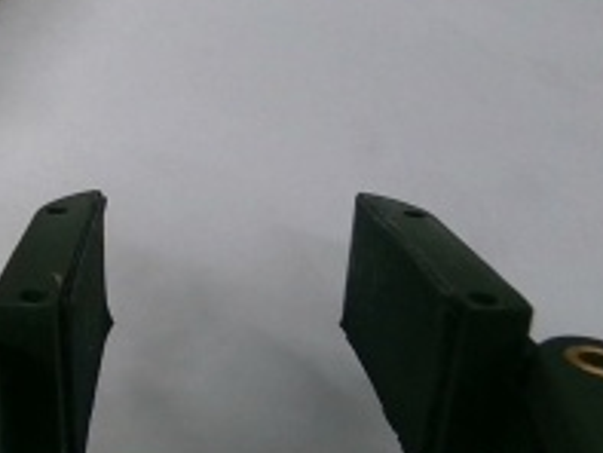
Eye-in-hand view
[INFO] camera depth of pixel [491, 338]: 8 centimeters.
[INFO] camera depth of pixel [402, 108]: 16 centimeters.
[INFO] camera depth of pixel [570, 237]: 14 centimeters.
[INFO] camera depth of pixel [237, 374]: 12 centimeters.
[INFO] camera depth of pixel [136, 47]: 16 centimeters.
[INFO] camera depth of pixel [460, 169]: 15 centimeters.
